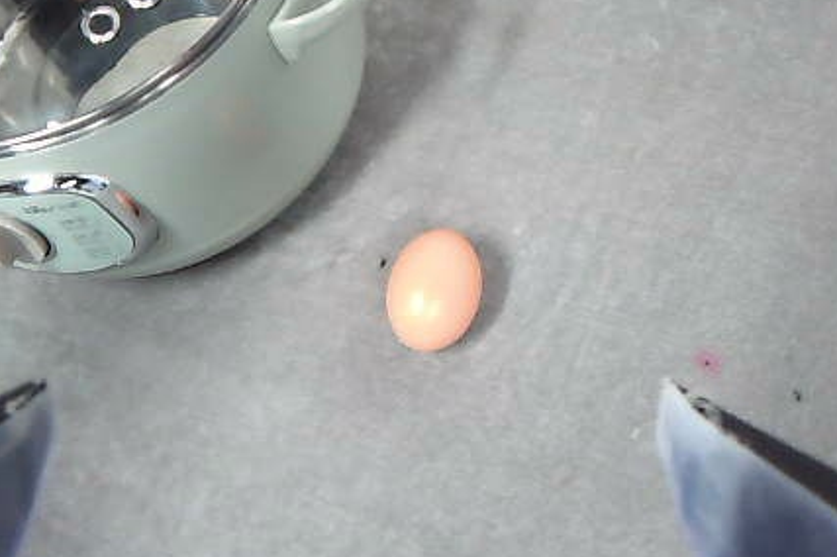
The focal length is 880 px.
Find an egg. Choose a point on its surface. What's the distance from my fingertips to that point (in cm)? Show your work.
Where the fingertips would meet: pixel (383, 446), depth ≈ 12.3 cm
Egg: pixel (436, 275), depth ≈ 39.3 cm
Ahead = object depth - fingertip depth = 39.3 - 12.3 = 27.0 cm
Right of the fingertips ≈ 2.6 cm
Down from the fingertips ≈ -1.1 cm
Distance = √(ahead² + right² + down²) = √(27.0² + 2.6² + (-1.1)²) = 27.1 cm
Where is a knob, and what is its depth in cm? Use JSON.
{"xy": [4, 242], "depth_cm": 39.9}
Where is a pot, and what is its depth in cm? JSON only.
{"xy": [106, 79], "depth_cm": 51.3}
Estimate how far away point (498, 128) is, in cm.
46.4
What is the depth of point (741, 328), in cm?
38.4
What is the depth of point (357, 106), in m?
0.493
